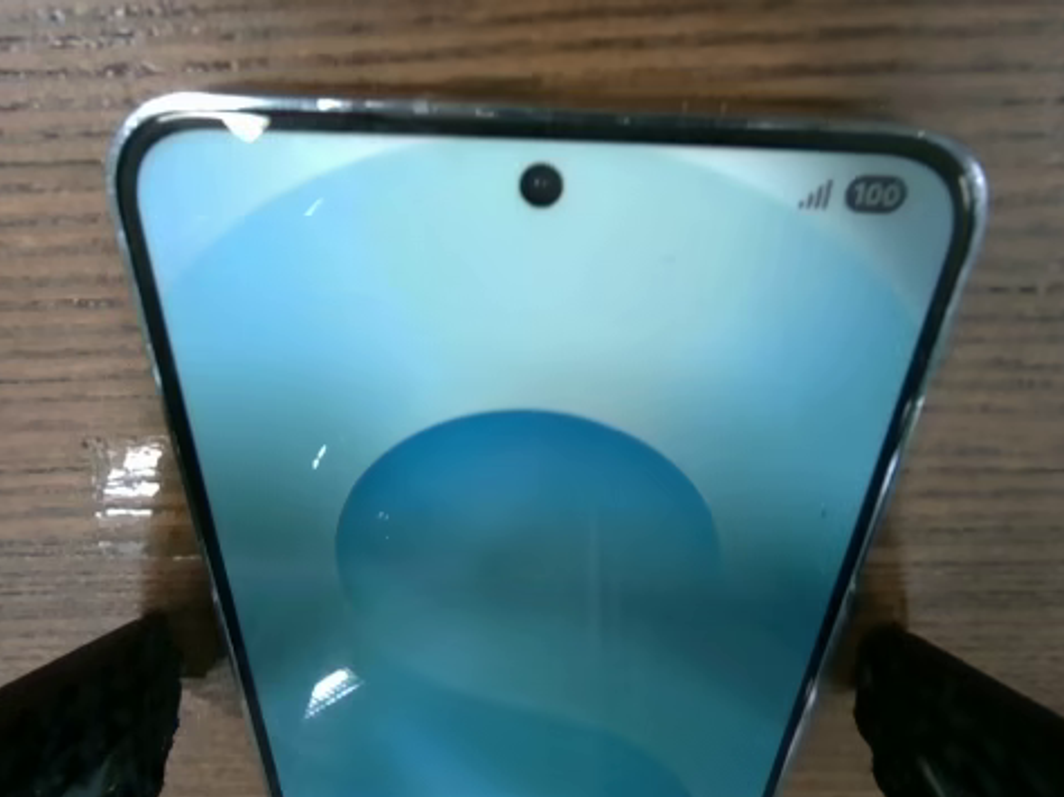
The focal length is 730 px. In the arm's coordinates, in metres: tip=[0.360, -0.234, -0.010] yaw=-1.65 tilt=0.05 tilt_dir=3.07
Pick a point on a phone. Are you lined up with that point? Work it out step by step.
Phone: at (544, 335)
Where the gripper would land: (525, 663)
Gap right in the picture ~ 0.001 m
Gap up in the picture ~ 0.049 m
Picture right, in the arm's axes = (cos(yaw), sin(yaw)) = (cos(-1.65), sin(-1.65)) = (-0.079, -0.997)
Picture up, in the arm's axes = (-sin(yaw), cos(yaw)) = (0.997, -0.079)
Move = gap right * picture right + gap up * picture up = 0.001 * (-0.079, -0.997) + 0.049 * (0.997, -0.079) = (0.049, -0.005) m
Target = tip + move = (0.360, -0.234) + (0.049, -0.005) = (0.409, -0.239) m
Length of the move = sqrt(0.049**2 + (-0.005)**2) = 0.049 m
Lined up (within 0.02 m)? 0.049 >= 0.02, so no
